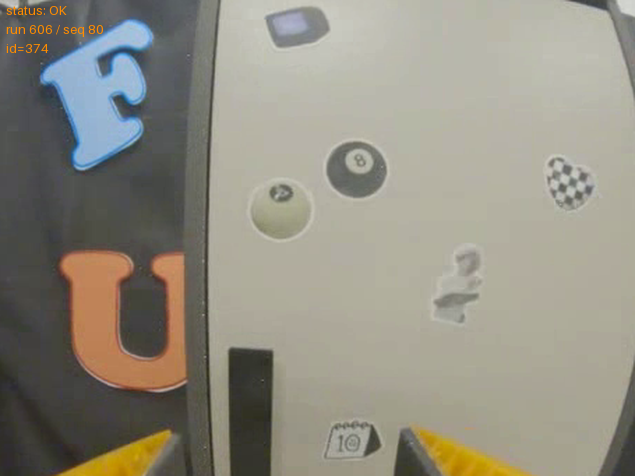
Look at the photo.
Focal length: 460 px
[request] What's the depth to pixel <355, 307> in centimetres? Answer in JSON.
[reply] {"value_cm": 32.9}
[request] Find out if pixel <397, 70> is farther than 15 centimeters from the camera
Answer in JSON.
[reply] {"value": true}
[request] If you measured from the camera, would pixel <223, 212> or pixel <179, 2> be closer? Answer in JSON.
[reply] {"value": "pixel <223, 212>"}
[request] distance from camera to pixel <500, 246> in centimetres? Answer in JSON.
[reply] {"value_cm": 32.6}
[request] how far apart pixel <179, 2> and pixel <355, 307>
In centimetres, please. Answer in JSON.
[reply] {"value_cm": 96.7}
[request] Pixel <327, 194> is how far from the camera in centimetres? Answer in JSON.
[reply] {"value_cm": 33.3}
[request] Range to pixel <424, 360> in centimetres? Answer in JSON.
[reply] {"value_cm": 32.6}
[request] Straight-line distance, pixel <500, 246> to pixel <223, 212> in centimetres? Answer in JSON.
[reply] {"value_cm": 20.9}
